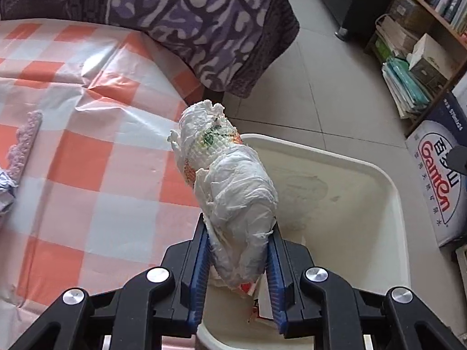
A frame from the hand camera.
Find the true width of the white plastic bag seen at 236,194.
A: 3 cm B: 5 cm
A
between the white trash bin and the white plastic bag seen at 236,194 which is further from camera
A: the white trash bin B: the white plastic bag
A
